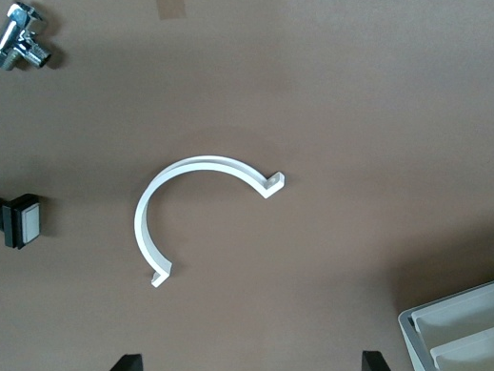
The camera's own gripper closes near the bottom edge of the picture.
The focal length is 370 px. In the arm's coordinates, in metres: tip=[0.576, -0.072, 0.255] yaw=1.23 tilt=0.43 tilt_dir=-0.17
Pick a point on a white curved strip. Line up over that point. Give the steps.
White curved strip: at (266, 186)
Going straight down, the gripper lands at: (247, 159)
Gap right in the picture ≈ 0.018 m
Gap up in the picture ≈ -0.026 m
Picture right, in the arm's axes = (cos(yaw), sin(yaw)) = (cos(1.23), sin(1.23)) = (0.334, 0.942)
Picture up, in the arm's axes = (-sin(yaw), cos(yaw)) = (-0.942, 0.334)
Move = gap right · picture right + gap up · picture up = 0.018 · (0.334, 0.942) + (-0.026) · (-0.942, 0.334) = (0.031, 0.008) m
New position = tip + move = (0.576, -0.072) + (0.031, 0.008) = (0.607, -0.064) m
Length of the move = √(0.031² + 0.008²) = 0.032 m
Lined up before the move (within 0.02 m)? 0.032 ≥ 0.02, so no
